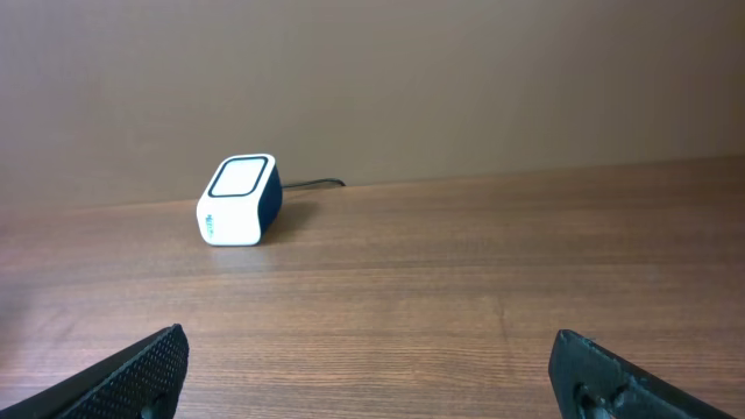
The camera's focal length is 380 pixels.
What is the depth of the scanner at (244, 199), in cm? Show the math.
Actual size ≈ 10.8 cm
Endpoints: (200, 199), (282, 199)
Size in pixels = 282 − 200 = 82 px
Distance from the camera = focal length × actual size ÷ size in pixels = 380 × 10.8 ÷ 82 = 50.0 cm
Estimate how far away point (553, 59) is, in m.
0.516
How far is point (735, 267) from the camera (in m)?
0.348
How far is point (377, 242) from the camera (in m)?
0.465
